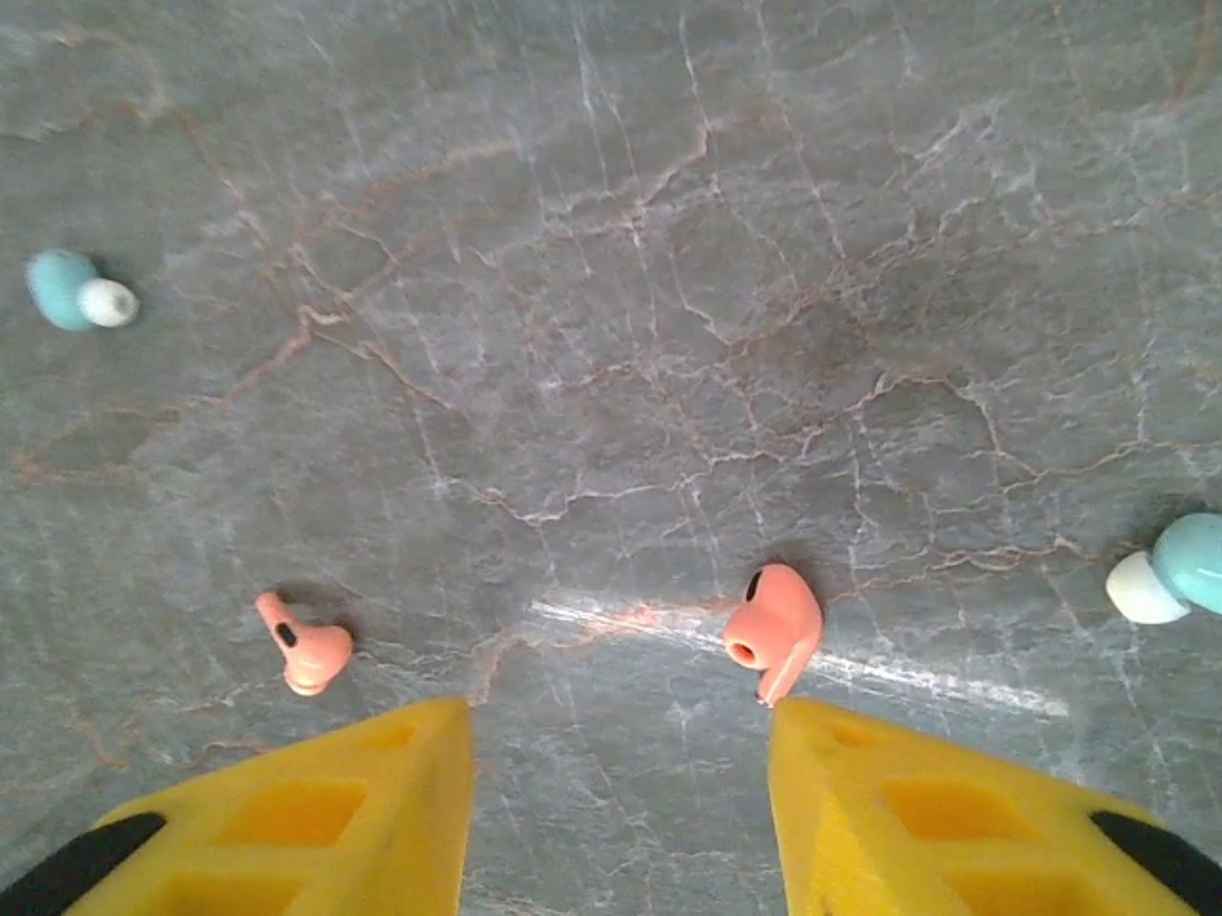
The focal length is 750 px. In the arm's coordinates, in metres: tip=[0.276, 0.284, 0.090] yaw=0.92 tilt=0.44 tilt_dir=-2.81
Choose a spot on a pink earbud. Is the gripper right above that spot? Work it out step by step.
Pink earbud: at (774, 634)
Where the gripper would land: (744, 551)
Gap right in the picture ≈ 0.010 m
Gap up in the picture ≈ -0.010 m
Picture right, in the arm's axes = (cos(yaw), sin(yaw)) = (cos(0.92), sin(0.92)) = (0.606, 0.796)
Picture up, in the arm's axes = (-sin(yaw), cos(yaw)) = (-0.796, 0.606)
Move = gap right · picture right + gap up · picture up = 0.010 · (0.606, 0.796) + (-0.010) · (-0.796, 0.606) = (0.014, 0.002) m
New position = tip + move = (0.276, 0.284) + (0.014, 0.002) = (0.290, 0.286) m
Distance to move = √(0.014² + 0.002²) = 0.014 m
Lined up (within 0.02 m)? 0.014 < 0.02, so yes
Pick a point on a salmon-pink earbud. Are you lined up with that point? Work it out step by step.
Salmon-pink earbud: at (316, 649)
Where the gripper would land: (744, 551)
Gap right in the picture ≈ -0.107 m
Gap up in the picture ≈ -0.036 m
Picture right, in the arm's axes = (cos(yaw), sin(yaw)) = (cos(0.92), sin(0.92)) = (0.606, 0.796)
Picture up, in the arm's axes = (-sin(yaw), cos(yaw)) = (-0.796, 0.606)
Move = gap right · picture right + gap up · picture up = -0.107 · (0.606, 0.796) + (-0.036) · (-0.796, 0.606) = (-0.036, -0.107) m
New position = tip + move = (0.276, 0.284) + (-0.036, -0.107) = (0.240, 0.177) m
Distance to move = √((-0.036)² + (-0.107)²) = 0.113 m
Lined up (within 0.02 m)? 0.113 ≥ 0.02, so no
